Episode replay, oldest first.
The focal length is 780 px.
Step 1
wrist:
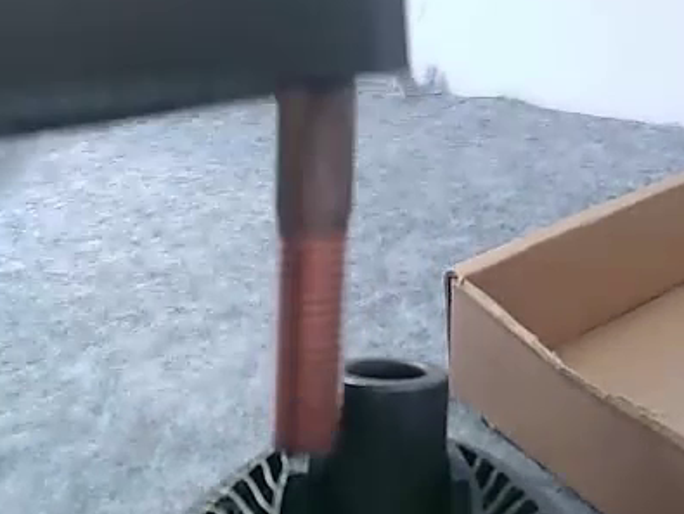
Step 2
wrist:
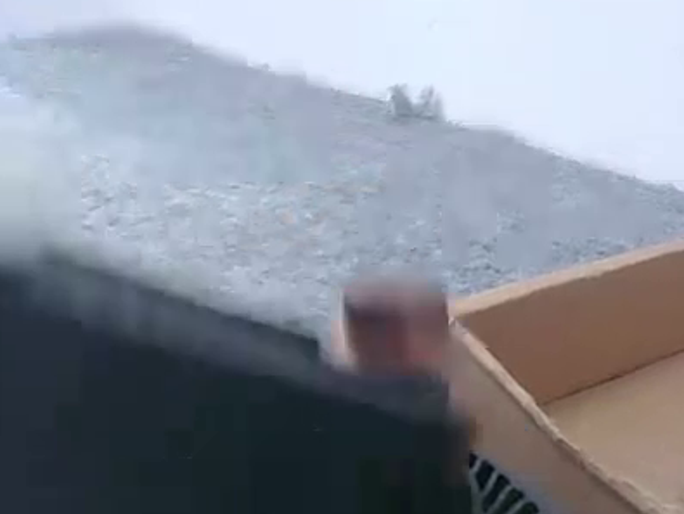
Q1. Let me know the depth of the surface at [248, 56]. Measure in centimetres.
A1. Depth: 66.7 cm.

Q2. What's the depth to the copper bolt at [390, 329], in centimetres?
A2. 10.9 cm or so.

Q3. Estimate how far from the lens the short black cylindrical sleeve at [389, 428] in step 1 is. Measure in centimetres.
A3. It's about 11.5 cm away.

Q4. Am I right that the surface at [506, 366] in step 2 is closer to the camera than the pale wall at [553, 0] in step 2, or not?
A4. yes

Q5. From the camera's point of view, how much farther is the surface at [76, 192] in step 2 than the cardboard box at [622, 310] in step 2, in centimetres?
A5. Roughly 15.2 cm.

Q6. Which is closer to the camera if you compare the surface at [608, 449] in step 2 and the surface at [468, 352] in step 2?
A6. The closer one is the surface at [468, 352] in step 2.

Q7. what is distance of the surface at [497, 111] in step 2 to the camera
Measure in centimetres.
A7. Looks like 52.3 cm.

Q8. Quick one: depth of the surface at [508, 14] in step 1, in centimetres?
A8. Roughly 51.6 cm from the viewpoint.

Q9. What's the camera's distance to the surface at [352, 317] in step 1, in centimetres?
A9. Somewhere near 29.7 cm.

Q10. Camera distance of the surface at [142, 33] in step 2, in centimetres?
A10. Roughly 74.4 cm from the viewpoint.

